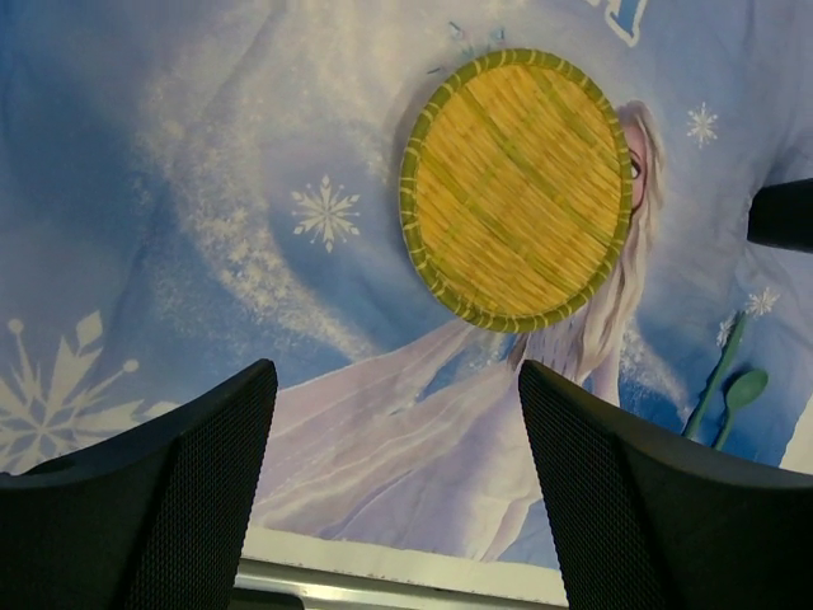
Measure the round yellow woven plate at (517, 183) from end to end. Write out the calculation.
Real size ≈ 17.5 cm
Edges: (515, 50), (515, 332)
Size in pixels = 332 - 50 = 282 px
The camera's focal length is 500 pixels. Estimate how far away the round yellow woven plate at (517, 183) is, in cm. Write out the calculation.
Distance from the camera = focal length * real size / size in pixels = 500 * 17.5 / 282 = 31.0 cm
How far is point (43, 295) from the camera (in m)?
0.244
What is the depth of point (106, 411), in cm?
26.3
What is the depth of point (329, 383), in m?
0.308
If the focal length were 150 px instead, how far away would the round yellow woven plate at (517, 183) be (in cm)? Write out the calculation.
Distance from the camera = focal length * real size / size in pixels = 150 * 17.5 / 282 = 9.3 cm
